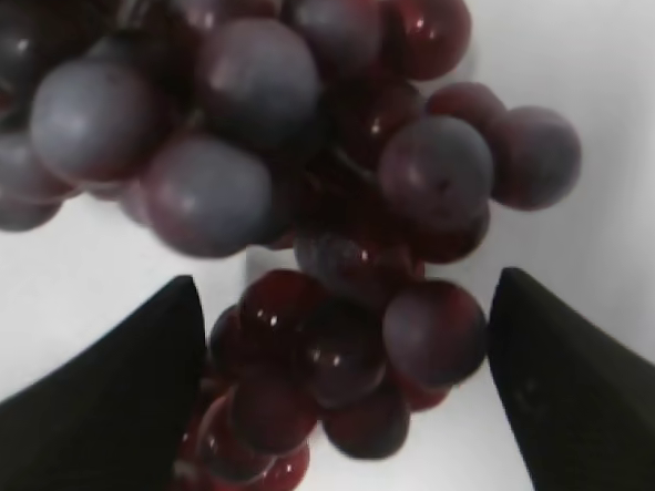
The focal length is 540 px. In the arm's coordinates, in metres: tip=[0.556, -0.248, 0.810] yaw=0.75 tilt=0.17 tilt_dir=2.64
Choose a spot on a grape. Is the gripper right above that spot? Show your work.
Grape: pixel (435, 321)
Spot straight below the gripper: (349, 319)
Gap right in the image ≈ 0.013 m
Gap up in the image ≈ 0.020 m
Image right, in the arm's axes = (cos(yaw), sin(yaw)) = (cos(0.75), sin(0.75)) = (0.732, 0.682)
Image up, in the arm's axes = (-sin(yaw), cos(yaw)) = (-0.682, 0.732)
Move = gap right * image right + gap up * image up = 0.013 * (0.732, 0.682) + 0.020 * (-0.682, 0.732) = (-0.004, 0.024) m
Goal = tip + move = (0.556, -0.248) + (-0.004, 0.024) = (0.552, -0.224) m
Distance to move = sqrt((-0.004)^2 + 0.024^2) = 0.024 m
Lined up (within 0.02 m)? 0.024 >= 0.02, so no
